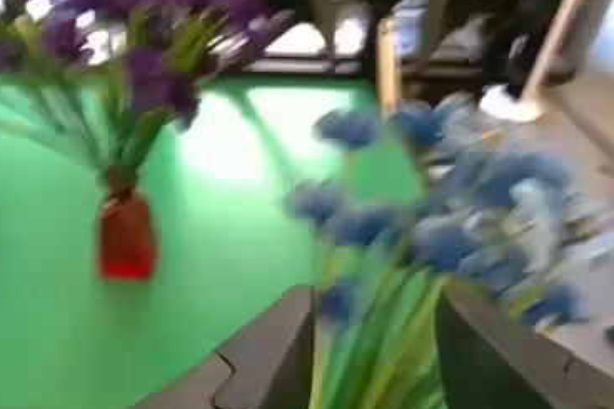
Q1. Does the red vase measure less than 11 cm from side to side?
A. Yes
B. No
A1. A. Yes

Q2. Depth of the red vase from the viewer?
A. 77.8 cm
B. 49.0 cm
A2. B. 49.0 cm

